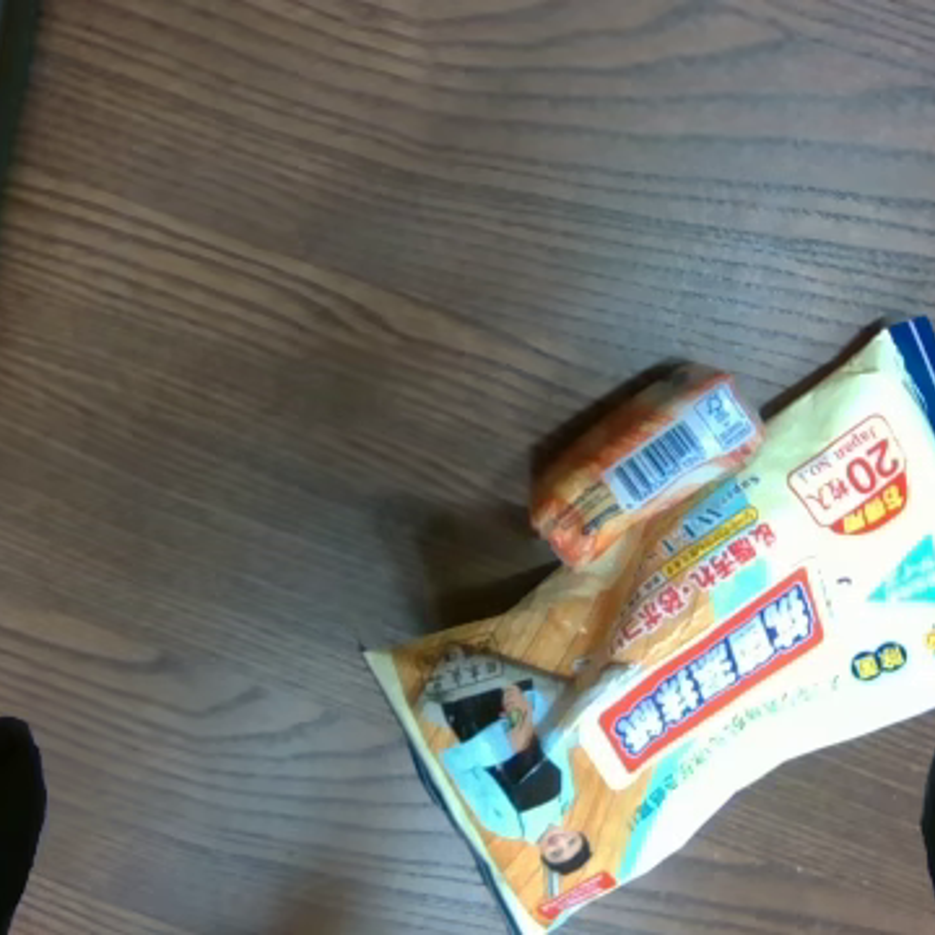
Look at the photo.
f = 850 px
Give the horizontal offset in the image from the fingertips to the packet at (814, 601). -> 11.6 cm right
Robot self-check: advance 30 cm in gripper direction; still short of the packet at (814, 601)? Answer yes or no. -> No
